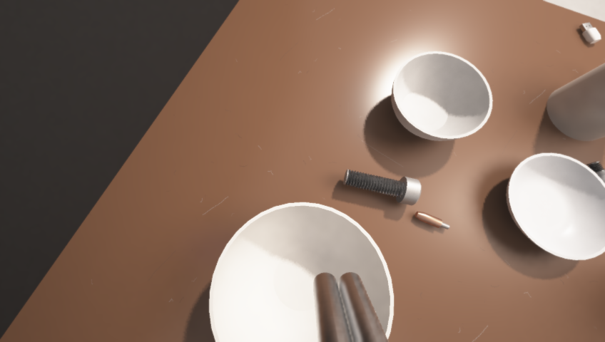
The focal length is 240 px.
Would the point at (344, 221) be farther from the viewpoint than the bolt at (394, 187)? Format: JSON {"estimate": false}
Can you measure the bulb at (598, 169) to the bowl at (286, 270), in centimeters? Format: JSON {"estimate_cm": 39.1}
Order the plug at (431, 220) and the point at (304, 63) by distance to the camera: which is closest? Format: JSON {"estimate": "plug at (431, 220)"}
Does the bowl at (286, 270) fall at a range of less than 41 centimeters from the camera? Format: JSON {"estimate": true}
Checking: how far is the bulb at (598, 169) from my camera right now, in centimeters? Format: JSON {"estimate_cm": 28.4}
